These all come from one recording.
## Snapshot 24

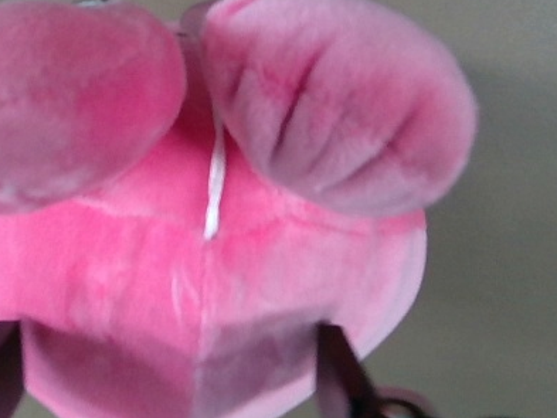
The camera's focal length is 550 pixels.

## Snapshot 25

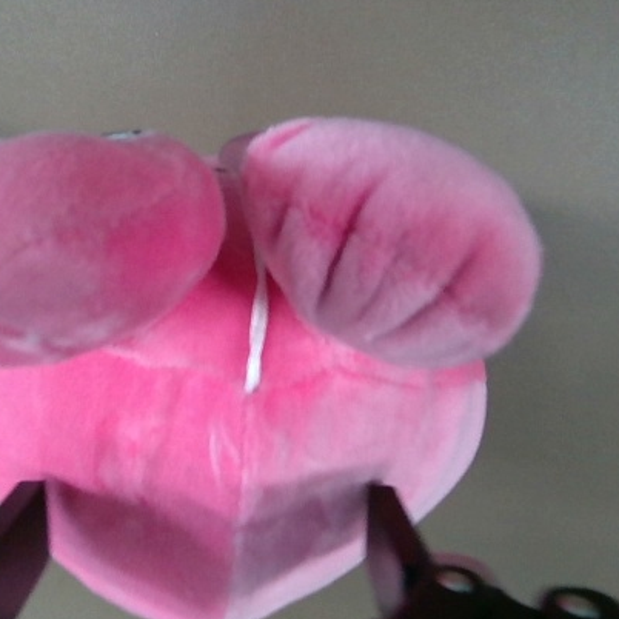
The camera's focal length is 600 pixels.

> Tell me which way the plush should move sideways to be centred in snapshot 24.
right
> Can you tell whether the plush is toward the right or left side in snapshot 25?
left
